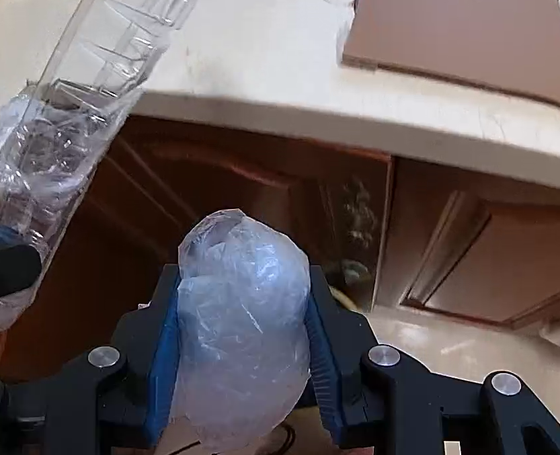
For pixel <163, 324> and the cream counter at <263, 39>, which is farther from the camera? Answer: cream counter at <263, 39>
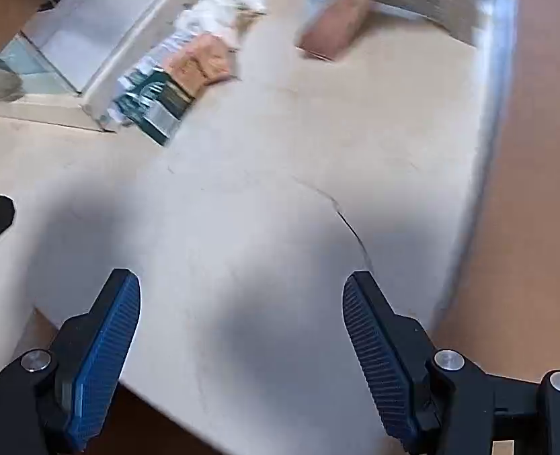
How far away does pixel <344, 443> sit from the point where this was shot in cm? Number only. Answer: 19.4
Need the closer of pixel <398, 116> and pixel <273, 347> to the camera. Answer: pixel <273, 347>
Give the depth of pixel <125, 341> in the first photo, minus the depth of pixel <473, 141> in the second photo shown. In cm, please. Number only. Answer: -16.3
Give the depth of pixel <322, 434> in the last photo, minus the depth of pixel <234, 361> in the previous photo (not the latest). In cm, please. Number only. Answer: 8.8
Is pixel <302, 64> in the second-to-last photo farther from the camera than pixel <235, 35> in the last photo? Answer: no
